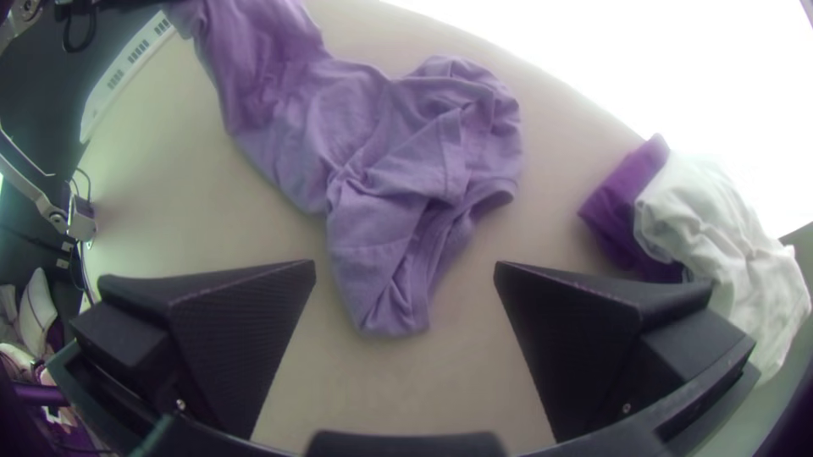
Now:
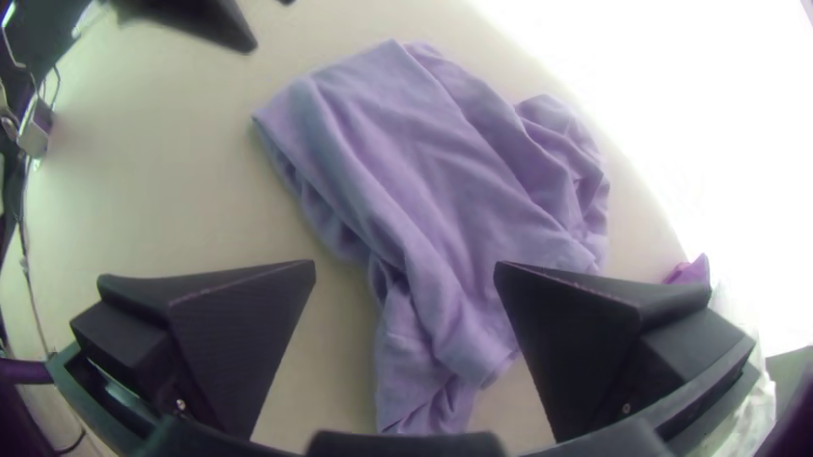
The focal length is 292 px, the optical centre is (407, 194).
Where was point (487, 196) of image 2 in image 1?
[392, 140]
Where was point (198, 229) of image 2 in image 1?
[223, 228]
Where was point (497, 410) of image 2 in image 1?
[459, 305]
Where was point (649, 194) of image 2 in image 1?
[579, 95]
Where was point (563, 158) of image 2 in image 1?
[449, 92]
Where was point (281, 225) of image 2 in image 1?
[273, 205]
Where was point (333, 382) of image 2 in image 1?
[325, 300]
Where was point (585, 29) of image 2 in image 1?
out of view
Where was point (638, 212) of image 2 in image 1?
[567, 114]
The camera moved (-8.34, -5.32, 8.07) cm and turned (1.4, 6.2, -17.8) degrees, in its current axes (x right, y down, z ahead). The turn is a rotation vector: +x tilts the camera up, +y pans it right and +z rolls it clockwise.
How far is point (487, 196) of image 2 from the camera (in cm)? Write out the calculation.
In image 1: (392, 140)
Lens distortion: small
With the camera's turn undone = (392, 140) rotated by (-1.4, -6.2, 17.8) degrees = (377, 140)
Parallax in x = 377 − 487 = -110 px
Pixels from centre = 377 − 407 = -30 px
Depth = (focal length × move right − pixels from centre × move ahead) ÷ parallax = (292 × (-8.34) − (-30) × 8.07) ÷ (-110) = (-2435.28 − (-242.1)) ÷ (-110) = -2193.18 ÷ (-110) = 19.9 cm
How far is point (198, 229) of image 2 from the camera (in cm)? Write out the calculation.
In image 1: (223, 228)
Lens distortion: too large to triangulate
Depth by eye ≈ 18.3 cm
